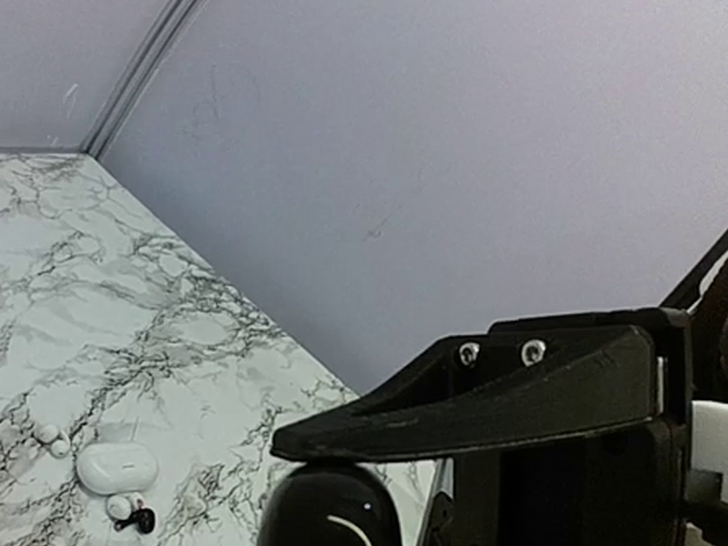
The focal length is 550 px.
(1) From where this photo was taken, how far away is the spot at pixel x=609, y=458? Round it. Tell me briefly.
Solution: Around 12 cm.
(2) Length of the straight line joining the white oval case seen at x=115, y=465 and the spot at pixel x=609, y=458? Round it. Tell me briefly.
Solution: They're about 34 cm apart.
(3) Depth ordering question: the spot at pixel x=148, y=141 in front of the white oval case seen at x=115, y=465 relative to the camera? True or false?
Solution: false
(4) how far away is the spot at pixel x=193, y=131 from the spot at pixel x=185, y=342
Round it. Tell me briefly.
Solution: ~37 cm
